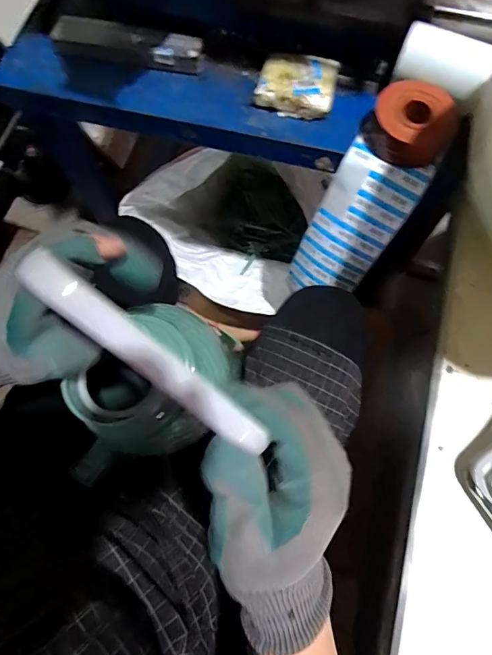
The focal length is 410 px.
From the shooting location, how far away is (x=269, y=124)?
54.8cm

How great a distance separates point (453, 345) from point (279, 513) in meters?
0.41

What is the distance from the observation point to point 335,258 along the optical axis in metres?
0.61

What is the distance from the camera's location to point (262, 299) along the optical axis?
33.91 inches

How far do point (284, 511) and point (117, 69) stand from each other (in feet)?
1.98

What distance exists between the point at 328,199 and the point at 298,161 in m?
0.07

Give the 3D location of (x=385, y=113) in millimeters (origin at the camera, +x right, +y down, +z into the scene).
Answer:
(175, -268, 495)

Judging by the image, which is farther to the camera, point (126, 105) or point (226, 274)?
point (226, 274)

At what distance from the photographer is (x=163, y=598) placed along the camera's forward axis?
356 millimetres

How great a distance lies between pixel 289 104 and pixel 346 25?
0.13 m

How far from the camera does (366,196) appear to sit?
542mm

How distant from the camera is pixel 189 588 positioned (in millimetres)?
398

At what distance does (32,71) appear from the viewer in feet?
1.93

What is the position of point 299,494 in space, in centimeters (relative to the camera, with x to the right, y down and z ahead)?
(2.7, 8.0, 20.3)

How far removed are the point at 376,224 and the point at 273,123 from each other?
19.7 cm

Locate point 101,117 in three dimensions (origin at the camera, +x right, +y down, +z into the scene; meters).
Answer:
(-0.201, -0.294, 0.578)

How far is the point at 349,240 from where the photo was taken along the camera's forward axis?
0.59 m

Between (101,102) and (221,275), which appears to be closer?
(101,102)

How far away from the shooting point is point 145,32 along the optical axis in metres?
0.55

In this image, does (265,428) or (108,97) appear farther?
(108,97)

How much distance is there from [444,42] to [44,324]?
56.9 cm

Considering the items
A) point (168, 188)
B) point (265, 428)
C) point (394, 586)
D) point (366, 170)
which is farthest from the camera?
point (168, 188)

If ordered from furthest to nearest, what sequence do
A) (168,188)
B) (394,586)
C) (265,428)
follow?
(168,188) → (394,586) → (265,428)
